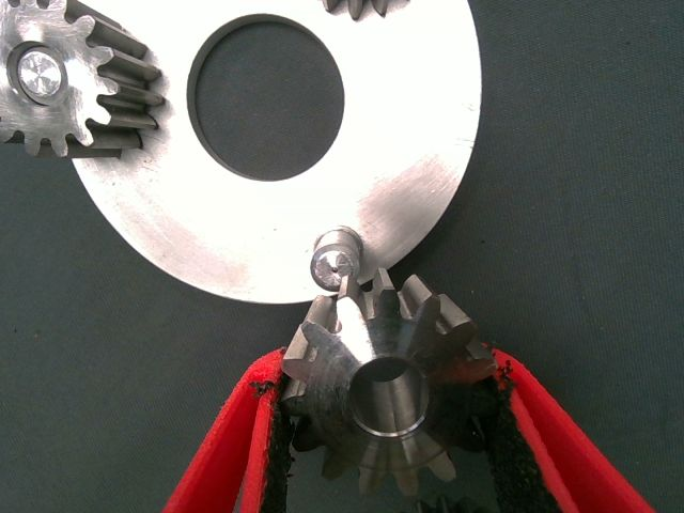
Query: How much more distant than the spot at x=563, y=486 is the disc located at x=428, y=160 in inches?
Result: roughly 2.9 inches
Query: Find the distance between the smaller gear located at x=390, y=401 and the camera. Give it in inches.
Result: roughly 3.1 inches
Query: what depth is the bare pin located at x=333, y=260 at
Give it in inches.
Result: roughly 4.5 inches
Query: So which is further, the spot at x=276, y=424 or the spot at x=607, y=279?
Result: the spot at x=607, y=279
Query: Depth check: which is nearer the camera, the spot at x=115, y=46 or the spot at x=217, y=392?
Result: the spot at x=115, y=46
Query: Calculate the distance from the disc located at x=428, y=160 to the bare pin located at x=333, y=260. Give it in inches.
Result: roughly 1.9 inches
